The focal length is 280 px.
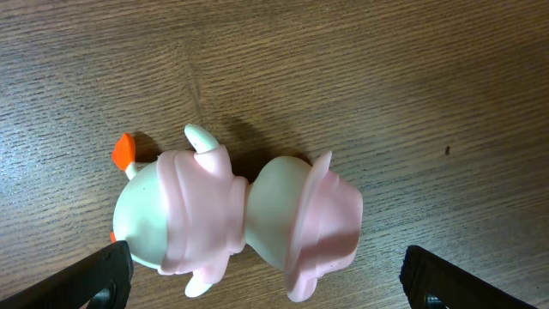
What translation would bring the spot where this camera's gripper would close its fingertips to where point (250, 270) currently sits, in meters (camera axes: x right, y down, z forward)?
(-0.012, 0.032, 0.063)

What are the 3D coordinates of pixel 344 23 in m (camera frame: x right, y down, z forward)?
(0.039, -0.070, 0.150)

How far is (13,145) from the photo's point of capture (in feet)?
0.44

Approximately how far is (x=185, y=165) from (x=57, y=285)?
59 mm

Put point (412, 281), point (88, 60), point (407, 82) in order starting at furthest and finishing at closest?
point (407, 82) → point (88, 60) → point (412, 281)

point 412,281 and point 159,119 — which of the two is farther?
point 159,119

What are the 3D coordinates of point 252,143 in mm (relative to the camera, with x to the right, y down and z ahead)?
(-10, -5, 150)

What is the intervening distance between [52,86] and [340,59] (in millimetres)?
146

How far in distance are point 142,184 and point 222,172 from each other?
3.2cm

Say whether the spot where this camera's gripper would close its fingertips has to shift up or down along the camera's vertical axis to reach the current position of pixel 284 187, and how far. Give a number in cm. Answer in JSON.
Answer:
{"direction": "up", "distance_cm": 2.1}

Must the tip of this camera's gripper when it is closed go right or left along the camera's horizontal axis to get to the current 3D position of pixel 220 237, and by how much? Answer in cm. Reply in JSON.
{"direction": "left", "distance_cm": 2.1}

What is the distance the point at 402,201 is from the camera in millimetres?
166

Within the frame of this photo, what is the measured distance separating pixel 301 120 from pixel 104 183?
0.355 ft

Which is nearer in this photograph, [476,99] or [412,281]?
[412,281]

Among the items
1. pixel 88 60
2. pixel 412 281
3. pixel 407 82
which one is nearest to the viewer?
pixel 412 281

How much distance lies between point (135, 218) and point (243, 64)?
8.9 cm

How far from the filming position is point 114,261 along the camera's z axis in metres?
0.08

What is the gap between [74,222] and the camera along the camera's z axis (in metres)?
0.14

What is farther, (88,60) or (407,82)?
(407,82)

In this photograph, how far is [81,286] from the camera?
0.07 metres

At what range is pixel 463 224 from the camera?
0.17 metres

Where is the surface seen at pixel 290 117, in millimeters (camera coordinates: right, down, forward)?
(10, -20, 151)

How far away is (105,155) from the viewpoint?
0.14 meters

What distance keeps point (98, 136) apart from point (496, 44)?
0.23 m

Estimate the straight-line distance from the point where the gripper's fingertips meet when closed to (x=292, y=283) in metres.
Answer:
0.02

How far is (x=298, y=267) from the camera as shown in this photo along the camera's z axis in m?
0.10

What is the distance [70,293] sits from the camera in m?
0.07
